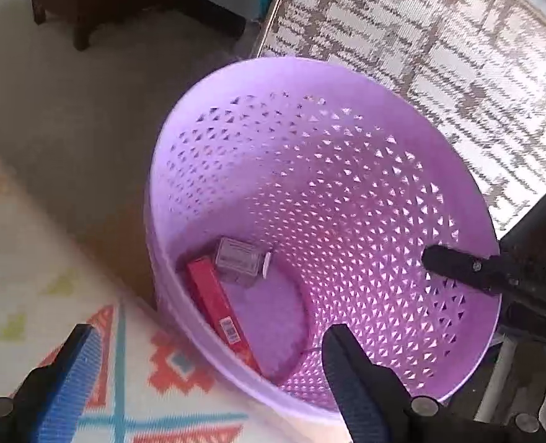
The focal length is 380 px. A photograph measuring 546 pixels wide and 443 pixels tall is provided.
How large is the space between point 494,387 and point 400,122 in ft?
2.666

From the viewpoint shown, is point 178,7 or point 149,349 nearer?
point 149,349

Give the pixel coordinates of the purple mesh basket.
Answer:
[338, 190]

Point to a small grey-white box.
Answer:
(243,258)

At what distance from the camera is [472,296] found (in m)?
0.217

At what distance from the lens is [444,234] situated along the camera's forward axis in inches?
10.43

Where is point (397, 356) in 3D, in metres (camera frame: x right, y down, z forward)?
(0.090, 0.093, 0.247)

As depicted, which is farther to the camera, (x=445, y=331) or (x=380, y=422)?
(x=445, y=331)

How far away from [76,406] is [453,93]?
438 millimetres

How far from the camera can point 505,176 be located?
15.67 inches

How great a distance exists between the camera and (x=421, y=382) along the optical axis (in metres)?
0.205

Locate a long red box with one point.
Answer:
(215, 306)

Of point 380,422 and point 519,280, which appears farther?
point 519,280

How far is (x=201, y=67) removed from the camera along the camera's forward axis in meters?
1.388

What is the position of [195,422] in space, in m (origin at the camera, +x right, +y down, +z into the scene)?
(-0.029, 0.082, 0.138)

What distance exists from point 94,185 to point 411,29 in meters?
0.940

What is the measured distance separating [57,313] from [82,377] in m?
0.068

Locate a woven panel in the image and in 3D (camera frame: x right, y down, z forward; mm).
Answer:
(431, 22), at (178, -211, 345)

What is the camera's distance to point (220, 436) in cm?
13.8

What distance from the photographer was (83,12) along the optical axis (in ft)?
3.862

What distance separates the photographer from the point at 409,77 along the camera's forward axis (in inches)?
15.52
